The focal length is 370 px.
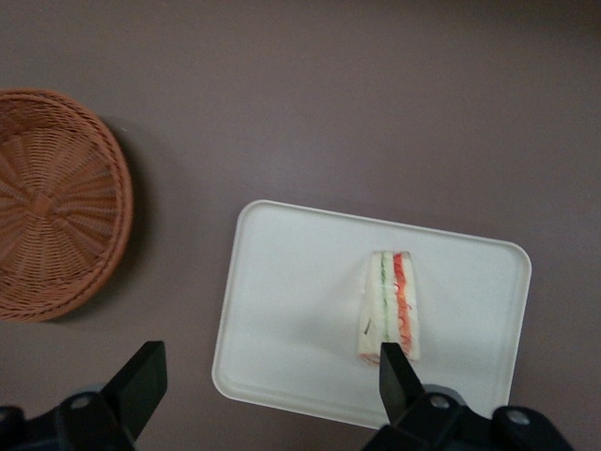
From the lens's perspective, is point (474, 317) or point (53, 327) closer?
point (474, 317)

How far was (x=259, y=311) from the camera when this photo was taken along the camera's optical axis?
485 mm

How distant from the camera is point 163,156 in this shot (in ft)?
1.64

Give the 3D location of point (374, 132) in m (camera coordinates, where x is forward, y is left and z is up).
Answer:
(0.482, -0.094, 0.129)

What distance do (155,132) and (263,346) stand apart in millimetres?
326

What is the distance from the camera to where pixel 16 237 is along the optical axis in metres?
0.50

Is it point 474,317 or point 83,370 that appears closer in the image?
point 474,317

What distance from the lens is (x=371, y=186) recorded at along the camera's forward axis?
0.48 metres

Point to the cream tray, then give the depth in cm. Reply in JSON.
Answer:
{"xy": [292, 310], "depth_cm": 48.2}

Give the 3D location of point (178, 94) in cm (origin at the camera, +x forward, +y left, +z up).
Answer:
(50.0, 17.1, 18.7)

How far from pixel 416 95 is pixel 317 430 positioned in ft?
1.51

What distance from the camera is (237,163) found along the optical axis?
493mm

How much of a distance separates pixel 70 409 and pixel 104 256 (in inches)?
15.11

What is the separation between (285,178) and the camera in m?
0.49

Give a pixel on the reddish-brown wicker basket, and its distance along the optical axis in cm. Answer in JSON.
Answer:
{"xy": [53, 202], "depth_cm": 49.2}

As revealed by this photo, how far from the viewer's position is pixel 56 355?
19.78 inches

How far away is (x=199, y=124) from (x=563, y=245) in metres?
0.50

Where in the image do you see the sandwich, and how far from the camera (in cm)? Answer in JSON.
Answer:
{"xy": [389, 306], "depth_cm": 45.1}

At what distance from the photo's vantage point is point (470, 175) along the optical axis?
472mm
